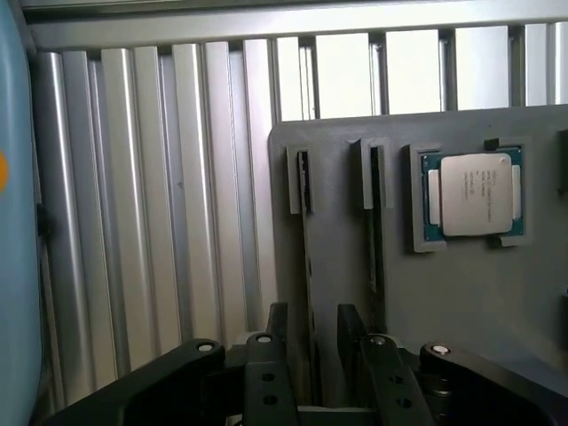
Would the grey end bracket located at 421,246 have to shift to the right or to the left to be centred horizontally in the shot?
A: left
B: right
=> A
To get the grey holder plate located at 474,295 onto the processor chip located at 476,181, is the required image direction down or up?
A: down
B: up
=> B
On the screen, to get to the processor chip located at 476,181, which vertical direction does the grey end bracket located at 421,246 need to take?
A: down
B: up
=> B
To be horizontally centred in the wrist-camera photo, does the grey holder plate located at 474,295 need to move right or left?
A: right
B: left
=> B
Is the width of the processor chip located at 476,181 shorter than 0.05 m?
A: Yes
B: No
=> A
